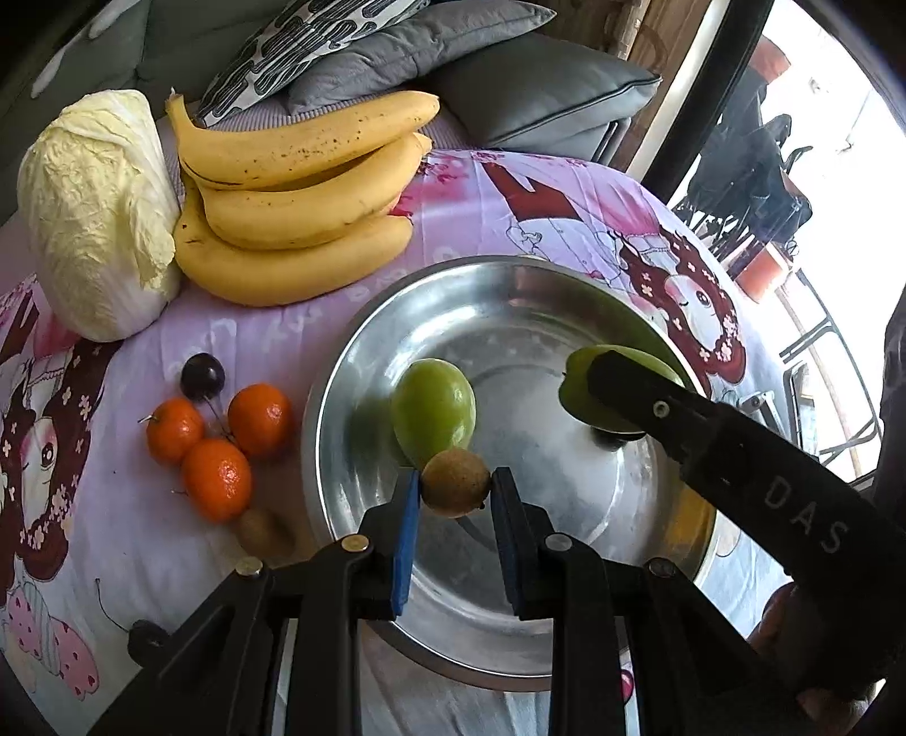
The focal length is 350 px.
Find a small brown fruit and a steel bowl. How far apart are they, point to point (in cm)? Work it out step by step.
Small brown fruit: pixel (456, 483), depth ≈ 11.4 cm
Steel bowl: pixel (363, 351), depth ≈ 16.7 cm
Gap in the image plane ≈ 6.8 cm
Depth gap = 16.7 - 11.4 = 5.3 cm
Total distance = sqrt(gap in the image plane^2 + depth gap^2) = sqrt(6.8^2 + 5.3^2) = 8.6 cm
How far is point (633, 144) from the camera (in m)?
0.491
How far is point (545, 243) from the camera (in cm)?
27.3
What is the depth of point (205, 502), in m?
0.118
